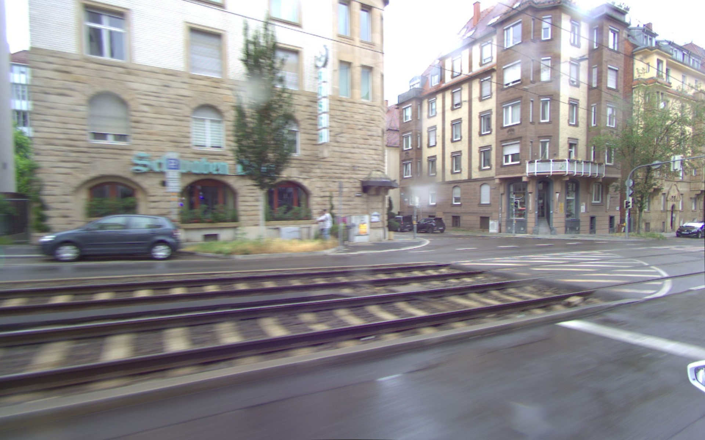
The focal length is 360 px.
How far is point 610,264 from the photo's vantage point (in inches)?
453

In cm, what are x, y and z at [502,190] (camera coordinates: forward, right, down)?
(3300, 1347, -283)

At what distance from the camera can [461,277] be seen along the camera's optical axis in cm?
963

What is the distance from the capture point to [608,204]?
114 ft

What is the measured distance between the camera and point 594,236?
27.2 metres

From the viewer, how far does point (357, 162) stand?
20694 mm

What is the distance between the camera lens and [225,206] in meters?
17.6

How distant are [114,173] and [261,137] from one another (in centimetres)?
696

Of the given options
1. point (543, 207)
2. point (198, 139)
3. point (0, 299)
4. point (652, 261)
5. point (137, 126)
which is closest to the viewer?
point (0, 299)

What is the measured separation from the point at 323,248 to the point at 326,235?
127 inches

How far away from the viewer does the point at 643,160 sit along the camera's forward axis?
1107 inches

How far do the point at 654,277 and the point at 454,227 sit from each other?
29.0 m

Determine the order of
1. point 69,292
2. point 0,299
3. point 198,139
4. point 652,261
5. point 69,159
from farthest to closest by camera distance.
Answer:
point 198,139 → point 69,159 → point 652,261 → point 69,292 → point 0,299

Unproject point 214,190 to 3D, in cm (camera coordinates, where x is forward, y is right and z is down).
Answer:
(2178, -847, -184)

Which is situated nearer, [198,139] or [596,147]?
[198,139]

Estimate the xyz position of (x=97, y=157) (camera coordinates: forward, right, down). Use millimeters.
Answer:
(14670, -10478, -2527)

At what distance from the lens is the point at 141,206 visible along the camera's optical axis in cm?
1578

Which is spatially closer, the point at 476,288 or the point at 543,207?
the point at 476,288

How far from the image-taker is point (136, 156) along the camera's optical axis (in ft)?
50.0

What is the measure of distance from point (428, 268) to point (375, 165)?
11.3 metres

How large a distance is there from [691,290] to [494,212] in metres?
26.8

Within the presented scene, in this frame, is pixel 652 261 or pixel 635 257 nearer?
pixel 652 261

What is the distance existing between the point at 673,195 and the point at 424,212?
1117 inches
